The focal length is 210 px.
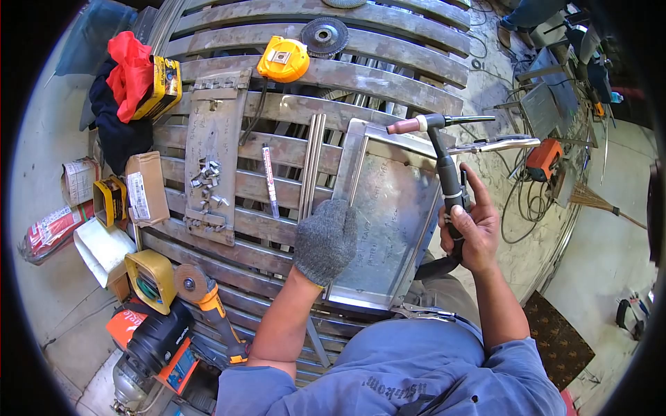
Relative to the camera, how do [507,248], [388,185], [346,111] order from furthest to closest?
[507,248]
[388,185]
[346,111]

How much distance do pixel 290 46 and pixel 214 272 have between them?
51.0 centimetres

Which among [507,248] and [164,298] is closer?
[164,298]

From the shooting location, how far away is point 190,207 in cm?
39.4

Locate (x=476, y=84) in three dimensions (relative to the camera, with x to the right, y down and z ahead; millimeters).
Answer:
(899, -830, 979)

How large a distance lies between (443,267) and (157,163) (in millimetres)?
633

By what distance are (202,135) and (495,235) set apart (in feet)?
1.779

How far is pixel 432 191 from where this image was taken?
14.47 inches

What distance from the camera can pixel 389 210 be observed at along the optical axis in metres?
0.373

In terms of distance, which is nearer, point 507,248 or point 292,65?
point 292,65

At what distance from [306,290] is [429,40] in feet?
1.663

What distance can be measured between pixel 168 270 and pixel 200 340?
1.136 feet

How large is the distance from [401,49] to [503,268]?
190.3 centimetres

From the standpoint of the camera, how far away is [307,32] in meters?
0.272

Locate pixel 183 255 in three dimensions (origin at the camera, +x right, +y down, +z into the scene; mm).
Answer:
(-408, 113, 444)

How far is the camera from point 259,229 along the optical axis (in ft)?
1.316

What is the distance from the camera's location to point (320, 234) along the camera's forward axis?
302mm

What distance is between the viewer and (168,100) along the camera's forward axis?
0.945 ft

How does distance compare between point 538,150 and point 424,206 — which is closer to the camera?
point 424,206

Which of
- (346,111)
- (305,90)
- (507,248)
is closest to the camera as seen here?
(346,111)

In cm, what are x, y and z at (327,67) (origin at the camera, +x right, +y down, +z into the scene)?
(-1.8, -24.8, 30.1)

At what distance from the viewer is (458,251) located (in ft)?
0.969

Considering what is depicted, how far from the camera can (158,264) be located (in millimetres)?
399
